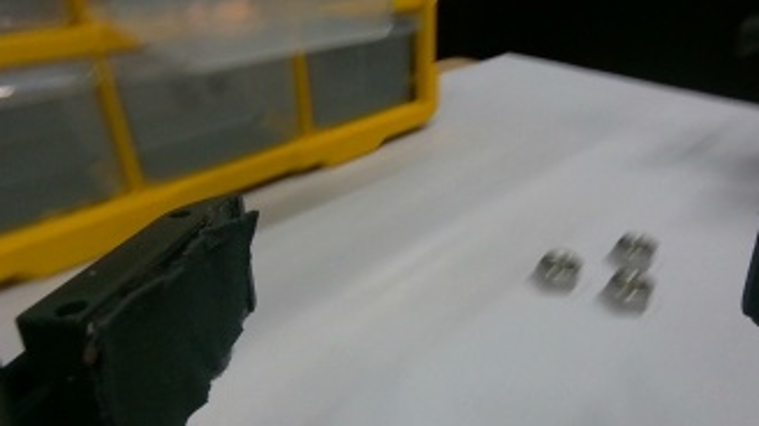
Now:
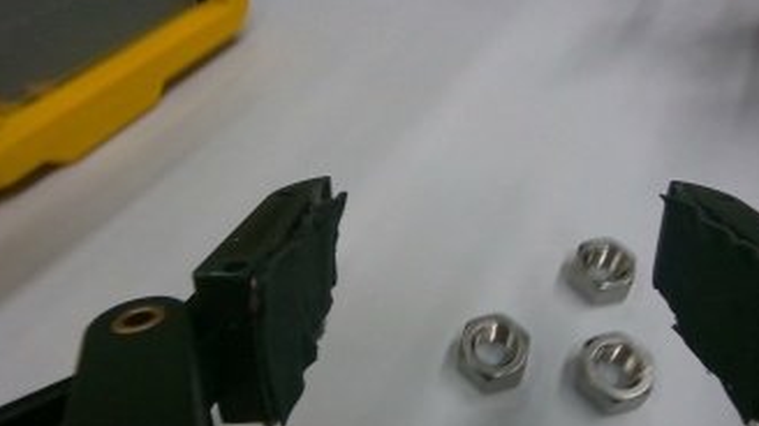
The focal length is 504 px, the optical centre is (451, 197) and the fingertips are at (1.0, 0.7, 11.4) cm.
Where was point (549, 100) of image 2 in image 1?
[624, 178]
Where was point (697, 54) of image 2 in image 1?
[738, 168]
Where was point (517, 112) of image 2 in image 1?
[600, 181]
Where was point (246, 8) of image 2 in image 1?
[436, 109]
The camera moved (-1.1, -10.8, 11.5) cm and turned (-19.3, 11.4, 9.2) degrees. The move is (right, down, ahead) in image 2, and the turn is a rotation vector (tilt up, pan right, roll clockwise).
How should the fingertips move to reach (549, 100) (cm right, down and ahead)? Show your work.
Match in image 1: (624, 178)
Lens distortion: small
Corrected for the turn = (624, 178) rotated by (19.3, -11.4, -9.2) degrees = (507, -17)
Parallax in y = -17 - 100 = -117 px
Pixels from centre = -17 - 197 = -214 px
Depth = (focal length * move down - pixels from centre * move ahead) / parallax = (504 * (-10.8) - (-214) * 11.5) / (-117) = (-5443.2 - (-2461)) / (-117) = -2982.2 / (-117) = 25.5 cm
Right of the camera = (x - centre x) * depth / focal length = (549 - 451) * 25.5 / 504 = 5.0 cm
Down from the camera = (y - centre y) * depth / focal length = (100 - 197) * 25.5 / 504 = -4.9 cm
Offset = (right, down, depth) - fingertips = (5.0, -4.9, 25.5) - (1.0, 0.7, 11.4) = (4.0, -5.6, 14.1) cm
Between the fingers? no
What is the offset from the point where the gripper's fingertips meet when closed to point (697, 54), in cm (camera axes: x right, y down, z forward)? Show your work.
Match in image 1: (738, 168)
Lens distortion: small
Corrected for the turn = (738, 168) rotated by (19.3, -11.4, -9.2) degrees = (615, -41)
Parallax in y = -41 - 54 = -95 px
Pixels from centre = -41 - 197 = -238 px
Depth = (focal length * move down - pixels from centre * move ahead) / parallax = (504 * (-10.8) - (-238) * 11.5) / (-95) = (-5443.2 - (-2737)) / (-95) = -2706.2 / (-95) = 28.5 cm
Right of the camera = (x - centre x) * depth / focal length = (697 - 451) * 28.5 / 504 = 13.9 cm
Down from the camera = (y - centre y) * depth / focal length = (54 - 197) * 28.5 / 504 = -8.1 cm
Offset = (right, down, depth) - fingertips = (13.9, -8.1, 28.5) - (1.0, 0.7, 11.4) = (12.9, -8.8, 17.1) cm
Between the fingers? no
